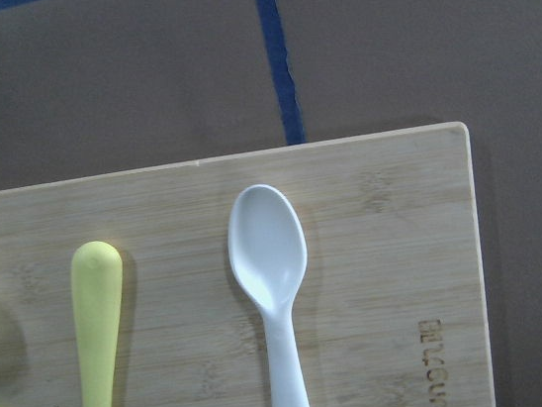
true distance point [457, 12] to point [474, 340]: 0.140 m
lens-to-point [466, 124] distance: 0.199 m
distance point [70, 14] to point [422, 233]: 0.183 m
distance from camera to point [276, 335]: 0.194 m
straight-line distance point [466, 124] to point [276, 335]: 0.122 m
